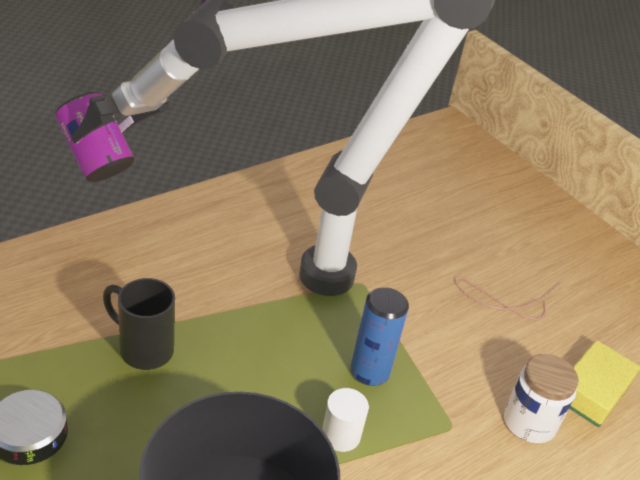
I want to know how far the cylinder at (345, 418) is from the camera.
The camera is 97.3cm from the cylinder at (345, 418).

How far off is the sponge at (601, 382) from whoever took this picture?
The camera is 109.7cm from the sponge at (601, 382).

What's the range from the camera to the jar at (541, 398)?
100.6cm.

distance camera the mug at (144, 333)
It's 101.9cm away.

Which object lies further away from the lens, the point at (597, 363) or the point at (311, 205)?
The point at (311, 205) is further.

